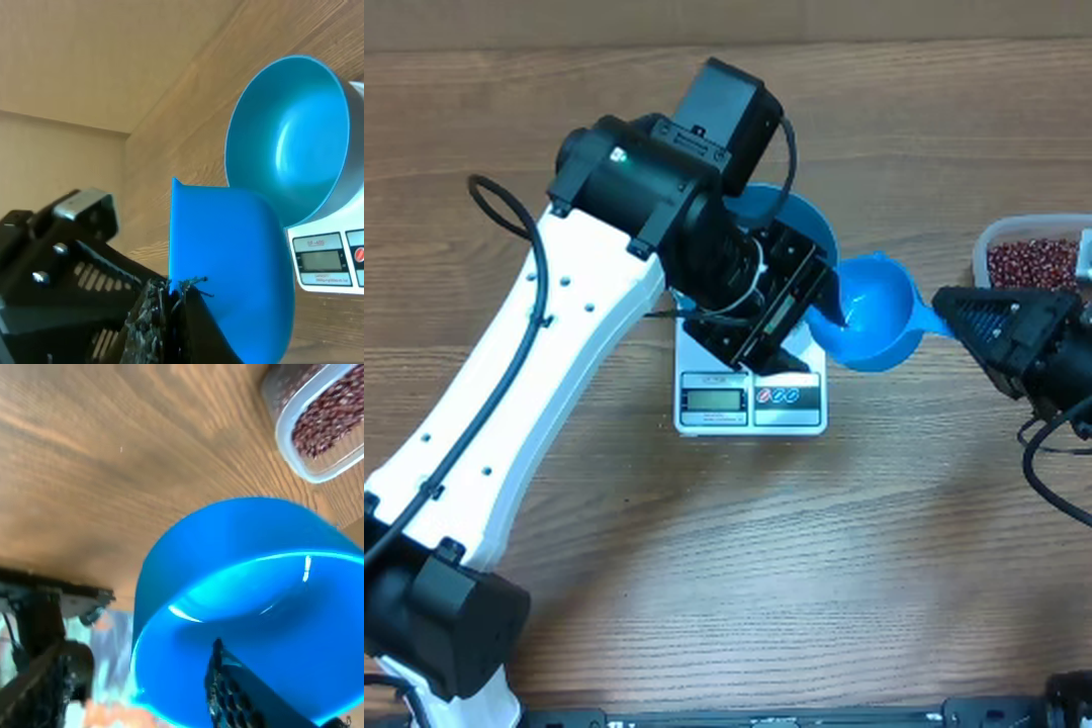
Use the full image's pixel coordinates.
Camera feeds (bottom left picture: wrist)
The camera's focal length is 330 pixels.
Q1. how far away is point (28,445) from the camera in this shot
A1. 28.6 centimeters

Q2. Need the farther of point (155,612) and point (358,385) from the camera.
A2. Point (358,385)

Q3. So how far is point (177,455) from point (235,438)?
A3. 7.3 centimeters

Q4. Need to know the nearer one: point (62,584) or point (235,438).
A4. Point (235,438)

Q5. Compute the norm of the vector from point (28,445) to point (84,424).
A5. 5.5 centimeters

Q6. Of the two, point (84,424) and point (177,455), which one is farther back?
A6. Point (177,455)

